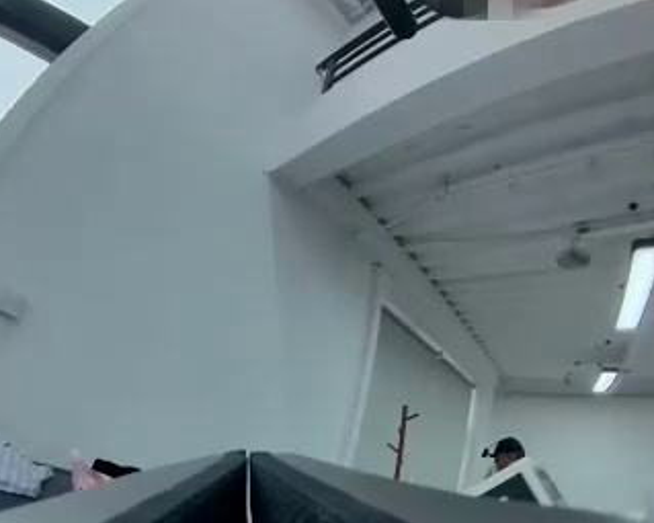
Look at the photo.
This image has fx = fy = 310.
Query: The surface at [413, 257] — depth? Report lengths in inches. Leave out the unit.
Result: 115.9
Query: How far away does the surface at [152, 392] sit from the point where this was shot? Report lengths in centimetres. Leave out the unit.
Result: 110.2
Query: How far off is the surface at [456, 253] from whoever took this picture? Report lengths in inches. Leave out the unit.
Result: 108.5
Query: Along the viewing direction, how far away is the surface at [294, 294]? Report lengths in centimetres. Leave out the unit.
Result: 186.6
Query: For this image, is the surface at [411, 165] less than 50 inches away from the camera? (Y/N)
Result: N
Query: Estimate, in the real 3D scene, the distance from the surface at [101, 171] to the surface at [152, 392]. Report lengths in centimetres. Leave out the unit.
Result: 102.0
